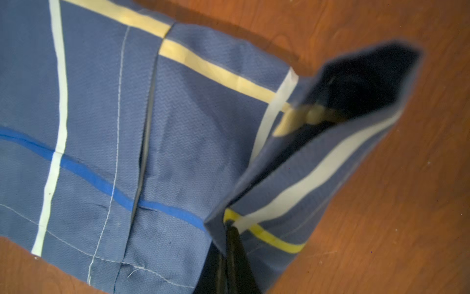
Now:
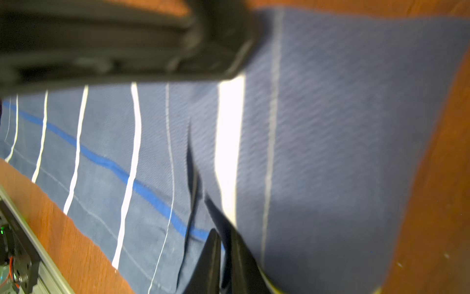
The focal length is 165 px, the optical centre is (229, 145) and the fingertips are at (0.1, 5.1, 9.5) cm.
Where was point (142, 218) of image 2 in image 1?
[76, 197]
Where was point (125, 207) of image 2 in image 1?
[51, 187]
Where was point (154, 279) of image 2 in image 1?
[96, 255]
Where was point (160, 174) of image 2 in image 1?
[100, 149]
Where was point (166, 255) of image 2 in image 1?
[110, 230]
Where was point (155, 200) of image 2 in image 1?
[93, 177]
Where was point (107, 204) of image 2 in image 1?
[15, 186]
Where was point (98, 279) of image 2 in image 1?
[5, 273]
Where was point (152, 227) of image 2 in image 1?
[90, 205]
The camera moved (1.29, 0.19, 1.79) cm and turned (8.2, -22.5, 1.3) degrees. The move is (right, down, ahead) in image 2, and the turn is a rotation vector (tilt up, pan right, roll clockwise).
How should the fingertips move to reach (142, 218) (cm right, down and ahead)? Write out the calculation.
In image 1: (76, 197)
Lens distortion: small
Without the rotation = (76, 197) rotated by (-8.2, 22.5, -1.3) degrees = (165, 212)
Parallax in x = 165 - 142 = 23 px
Pixels from centre = 165 - 229 = -64 px
Depth = (focal length · move right - pixels from centre · move ahead) / parallax = (165 · 1.29 - (-64) · 1.79) / 23 = (212.85 - (-114.56)) / 23 = 327.41 / 23 = 14.2 cm
Right of the camera ≈ -7.4 cm
Down from the camera ≈ 5.9 cm
From the fingertips = (right, down, depth) - fingertips = (-7.4, 5.9, 14.2) - (0.1, 5.1, 9.5) = (-7.5, 0.8, 4.7) cm
Would closing now pinch that exact spot? no
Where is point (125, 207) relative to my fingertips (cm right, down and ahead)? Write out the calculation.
In image 1: (51, 187)
Lens distortion: small
Without the rotation = (51, 187) rotated by (-8.2, 22.5, -1.3) degrees = (150, 201)
Parallax in x = 150 - 125 = 25 px
Pixels from centre = 150 - 229 = -79 px
Depth = (focal length · move right - pixels from centre · move ahead) / parallax = (165 · 1.29 - (-79) · 1.79) / 25 = (212.85 - (-141.41)) / 25 = 354.26 / 25 = 14.2 cm
Right of the camera ≈ -8.9 cm
Down from the camera ≈ 5.0 cm
From the fingertips = (right, down, depth) - fingertips = (-8.9, 5.0, 14.2) - (0.1, 5.1, 9.5) = (-9.0, -0.1, 4.7) cm
Would closing now pinch that exact spot? no
